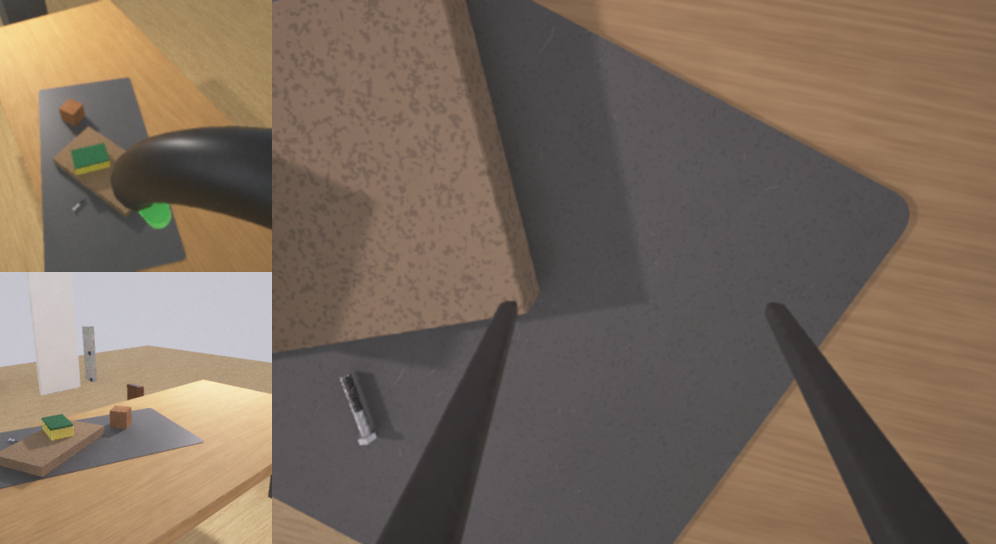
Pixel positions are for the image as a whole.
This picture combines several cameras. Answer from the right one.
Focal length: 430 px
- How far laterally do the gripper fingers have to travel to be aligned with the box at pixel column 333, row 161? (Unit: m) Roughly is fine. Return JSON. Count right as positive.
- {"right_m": -0.11}
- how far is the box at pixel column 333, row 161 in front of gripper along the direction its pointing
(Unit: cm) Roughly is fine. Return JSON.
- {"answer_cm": 7}
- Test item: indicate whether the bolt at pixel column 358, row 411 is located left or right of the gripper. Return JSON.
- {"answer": "left"}
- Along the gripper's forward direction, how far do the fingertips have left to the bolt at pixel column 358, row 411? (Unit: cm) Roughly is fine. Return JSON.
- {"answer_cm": 6}
